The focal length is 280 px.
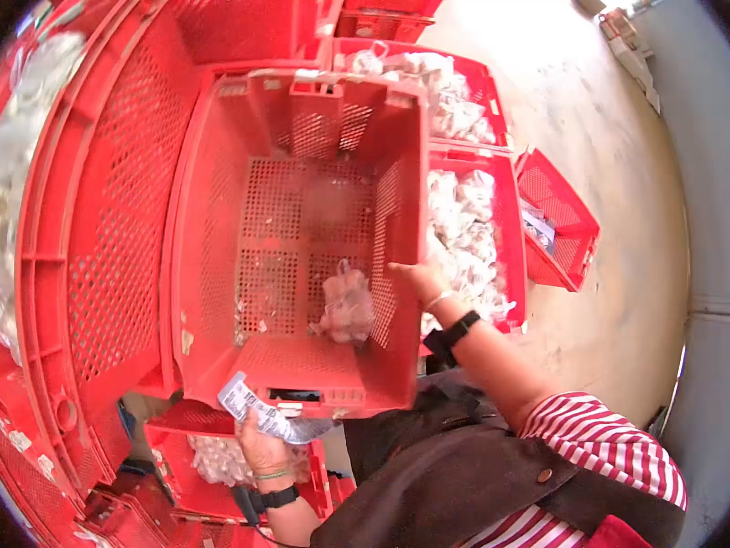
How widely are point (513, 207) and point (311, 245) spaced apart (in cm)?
66.5

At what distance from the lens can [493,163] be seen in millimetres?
809

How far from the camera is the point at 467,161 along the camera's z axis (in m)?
0.808

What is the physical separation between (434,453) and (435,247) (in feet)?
2.121

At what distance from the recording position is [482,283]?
0.852 m

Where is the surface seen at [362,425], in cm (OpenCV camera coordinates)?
(-0.8, 36.2, 60.3)

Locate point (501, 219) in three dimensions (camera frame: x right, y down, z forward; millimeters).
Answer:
(481, -195, 896)

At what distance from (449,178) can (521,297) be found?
0.457m

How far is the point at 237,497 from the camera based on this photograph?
288mm

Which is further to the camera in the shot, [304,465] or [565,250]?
[565,250]

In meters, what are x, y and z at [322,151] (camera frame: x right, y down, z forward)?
(-0.113, -0.321, 0.681)

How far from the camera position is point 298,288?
2.366 feet

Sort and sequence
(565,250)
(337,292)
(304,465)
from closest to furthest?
1. (337,292)
2. (304,465)
3. (565,250)

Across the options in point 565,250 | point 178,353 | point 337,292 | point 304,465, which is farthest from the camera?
point 565,250

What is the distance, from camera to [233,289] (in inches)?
26.45

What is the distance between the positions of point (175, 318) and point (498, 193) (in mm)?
982

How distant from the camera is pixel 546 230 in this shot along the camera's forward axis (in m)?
1.227

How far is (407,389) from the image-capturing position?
17.67 inches

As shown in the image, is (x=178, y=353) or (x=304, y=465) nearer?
(x=178, y=353)

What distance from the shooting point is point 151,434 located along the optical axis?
24.70 inches

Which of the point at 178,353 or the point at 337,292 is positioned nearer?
the point at 178,353

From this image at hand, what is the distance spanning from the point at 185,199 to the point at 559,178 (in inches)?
56.04

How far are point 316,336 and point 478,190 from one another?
2.144 ft
